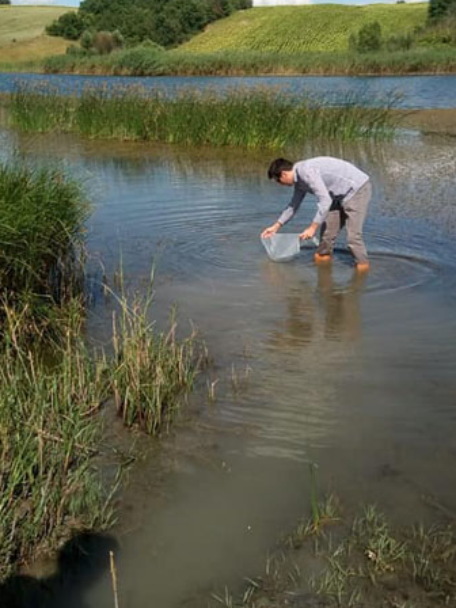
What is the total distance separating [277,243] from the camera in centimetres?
872

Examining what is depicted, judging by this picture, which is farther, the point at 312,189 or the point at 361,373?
the point at 312,189

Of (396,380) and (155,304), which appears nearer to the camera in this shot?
(396,380)

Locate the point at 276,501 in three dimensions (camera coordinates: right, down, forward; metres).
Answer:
(0.24, 1.01, 4.20)

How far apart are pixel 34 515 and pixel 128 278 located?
15.4 ft

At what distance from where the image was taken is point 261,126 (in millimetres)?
17914

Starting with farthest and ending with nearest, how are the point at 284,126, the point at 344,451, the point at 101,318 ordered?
the point at 284,126, the point at 101,318, the point at 344,451

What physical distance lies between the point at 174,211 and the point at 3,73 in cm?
4707

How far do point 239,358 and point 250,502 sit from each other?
7.06 ft

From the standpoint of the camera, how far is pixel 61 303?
6.62 metres

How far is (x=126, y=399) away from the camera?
16.3 ft

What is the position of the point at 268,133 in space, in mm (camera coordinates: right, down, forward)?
(916, -3885, 17921)

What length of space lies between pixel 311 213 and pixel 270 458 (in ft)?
25.0

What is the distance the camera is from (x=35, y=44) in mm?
71018

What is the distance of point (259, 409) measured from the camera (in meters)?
5.35

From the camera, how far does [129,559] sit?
3711 millimetres

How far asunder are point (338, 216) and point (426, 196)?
439cm

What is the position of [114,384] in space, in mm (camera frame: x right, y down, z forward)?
(-712, 503, 5007)

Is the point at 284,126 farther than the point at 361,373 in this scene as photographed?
Yes

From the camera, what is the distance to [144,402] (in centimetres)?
504

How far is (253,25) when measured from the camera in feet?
239

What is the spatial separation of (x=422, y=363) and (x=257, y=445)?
193cm

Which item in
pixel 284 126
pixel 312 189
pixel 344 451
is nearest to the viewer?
pixel 344 451
